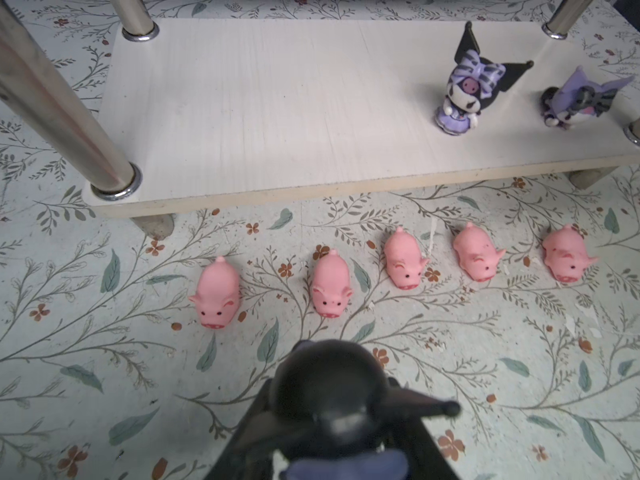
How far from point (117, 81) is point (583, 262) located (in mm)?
430

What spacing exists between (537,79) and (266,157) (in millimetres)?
296

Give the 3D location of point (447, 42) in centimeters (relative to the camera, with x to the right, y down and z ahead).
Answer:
(14.1, -20.2, 28.9)

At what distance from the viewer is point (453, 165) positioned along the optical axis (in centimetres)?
21.9

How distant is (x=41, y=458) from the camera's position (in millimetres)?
179

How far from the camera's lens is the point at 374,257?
0.25 metres

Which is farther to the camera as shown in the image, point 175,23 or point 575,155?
point 175,23

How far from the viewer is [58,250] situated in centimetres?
23.5

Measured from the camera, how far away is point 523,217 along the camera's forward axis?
0.28 metres

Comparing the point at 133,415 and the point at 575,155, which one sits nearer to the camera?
the point at 133,415

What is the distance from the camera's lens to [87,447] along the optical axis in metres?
0.18

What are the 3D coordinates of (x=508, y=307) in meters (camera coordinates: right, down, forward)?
(0.173, 0.057, 0.240)

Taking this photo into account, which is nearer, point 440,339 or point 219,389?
point 219,389

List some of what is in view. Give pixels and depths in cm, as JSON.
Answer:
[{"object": "upright black-eared purple figurine", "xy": [467, 95], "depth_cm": 19.7}]

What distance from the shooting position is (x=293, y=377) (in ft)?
0.24

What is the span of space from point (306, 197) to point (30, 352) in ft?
0.74

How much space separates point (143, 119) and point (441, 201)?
0.28m

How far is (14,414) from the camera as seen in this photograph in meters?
0.19
